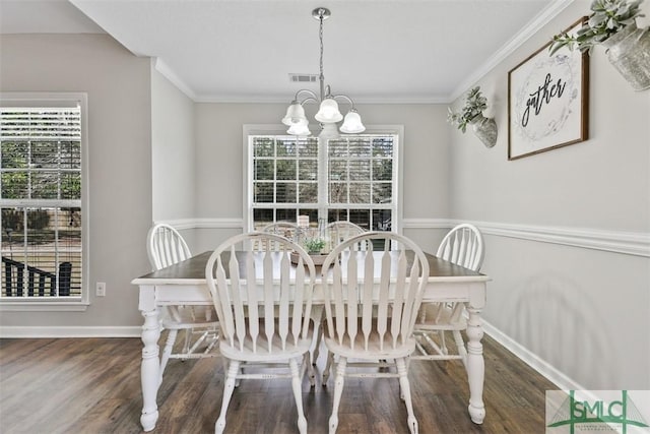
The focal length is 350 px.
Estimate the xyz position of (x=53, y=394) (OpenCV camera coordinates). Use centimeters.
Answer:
(-156, 102, 202)

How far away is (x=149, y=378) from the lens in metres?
1.68

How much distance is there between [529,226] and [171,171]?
302cm

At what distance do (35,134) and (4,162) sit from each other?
0.34 m

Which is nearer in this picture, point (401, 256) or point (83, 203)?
point (401, 256)

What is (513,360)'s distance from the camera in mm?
2449

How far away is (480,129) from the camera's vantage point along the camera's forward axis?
2.88 m

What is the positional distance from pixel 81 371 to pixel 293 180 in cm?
255

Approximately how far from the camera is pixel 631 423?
162 cm

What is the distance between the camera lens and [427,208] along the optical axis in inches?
156

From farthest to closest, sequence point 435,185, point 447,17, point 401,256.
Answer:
point 435,185
point 447,17
point 401,256

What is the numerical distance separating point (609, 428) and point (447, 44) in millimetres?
2548

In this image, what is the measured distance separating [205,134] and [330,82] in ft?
4.98

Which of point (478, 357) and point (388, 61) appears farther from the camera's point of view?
point (388, 61)

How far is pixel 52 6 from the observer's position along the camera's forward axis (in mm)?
2477

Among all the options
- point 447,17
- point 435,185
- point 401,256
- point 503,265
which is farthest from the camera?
point 435,185

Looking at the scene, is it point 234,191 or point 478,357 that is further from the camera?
point 234,191

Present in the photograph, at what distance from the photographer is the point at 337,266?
4.92 ft

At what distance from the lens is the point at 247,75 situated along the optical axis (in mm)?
3287

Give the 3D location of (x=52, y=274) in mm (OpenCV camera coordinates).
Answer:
(-2277, 483, 2934)

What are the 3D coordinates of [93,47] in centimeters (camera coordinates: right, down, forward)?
(-189, -139, 288)

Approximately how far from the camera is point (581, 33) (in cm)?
149

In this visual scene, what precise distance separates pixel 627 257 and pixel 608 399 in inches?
28.2
